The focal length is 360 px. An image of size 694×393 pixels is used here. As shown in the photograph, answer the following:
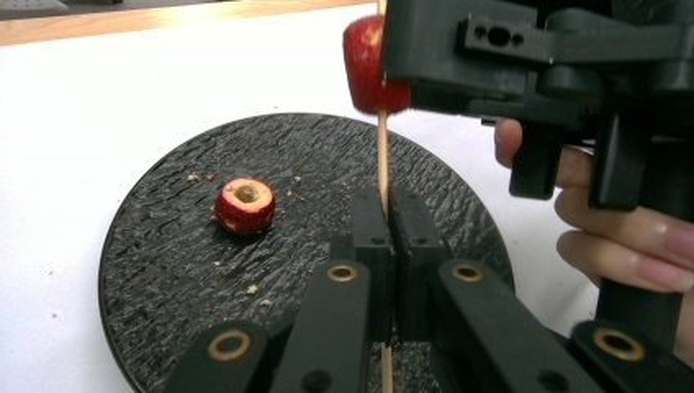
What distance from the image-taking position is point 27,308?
0.524 feet

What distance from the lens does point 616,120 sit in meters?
0.109

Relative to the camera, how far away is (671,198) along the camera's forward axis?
13.4 centimetres

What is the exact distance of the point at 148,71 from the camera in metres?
0.297

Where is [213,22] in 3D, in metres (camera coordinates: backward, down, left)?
(-0.378, -0.187, 0.143)

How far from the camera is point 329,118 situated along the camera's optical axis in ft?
0.850

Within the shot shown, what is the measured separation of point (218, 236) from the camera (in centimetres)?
18.9

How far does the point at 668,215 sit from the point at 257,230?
181mm

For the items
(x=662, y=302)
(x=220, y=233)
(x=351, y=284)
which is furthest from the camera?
(x=220, y=233)

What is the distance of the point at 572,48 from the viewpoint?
0.089 metres

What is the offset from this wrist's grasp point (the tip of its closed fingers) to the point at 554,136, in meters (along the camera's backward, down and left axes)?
(-0.029, -0.032, -0.074)

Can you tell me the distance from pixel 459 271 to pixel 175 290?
140 mm

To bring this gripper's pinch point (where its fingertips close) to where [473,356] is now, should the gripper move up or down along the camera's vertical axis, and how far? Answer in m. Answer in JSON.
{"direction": "down", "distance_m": 0.016}

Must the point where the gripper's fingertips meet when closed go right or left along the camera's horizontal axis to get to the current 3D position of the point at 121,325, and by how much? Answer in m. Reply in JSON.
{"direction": "left", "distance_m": 0.100}

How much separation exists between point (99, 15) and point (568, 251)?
46.2 cm

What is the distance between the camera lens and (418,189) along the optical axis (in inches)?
9.32

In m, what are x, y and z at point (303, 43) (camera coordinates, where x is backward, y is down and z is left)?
(-0.380, -0.164, 0.047)

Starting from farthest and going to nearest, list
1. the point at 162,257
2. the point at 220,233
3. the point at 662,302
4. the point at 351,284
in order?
the point at 220,233 → the point at 162,257 → the point at 662,302 → the point at 351,284

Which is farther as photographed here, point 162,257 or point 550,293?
point 550,293

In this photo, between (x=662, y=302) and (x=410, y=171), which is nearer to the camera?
(x=662, y=302)

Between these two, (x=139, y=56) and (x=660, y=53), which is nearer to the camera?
(x=660, y=53)

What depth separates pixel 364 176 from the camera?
0.241 metres

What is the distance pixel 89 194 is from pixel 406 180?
19.4 centimetres

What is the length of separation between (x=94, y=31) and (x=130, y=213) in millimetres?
264

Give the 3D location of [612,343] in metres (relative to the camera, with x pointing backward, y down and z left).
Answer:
(-0.054, 0.023, -0.041)

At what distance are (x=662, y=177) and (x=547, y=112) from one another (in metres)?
0.049

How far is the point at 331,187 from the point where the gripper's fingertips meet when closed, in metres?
0.120
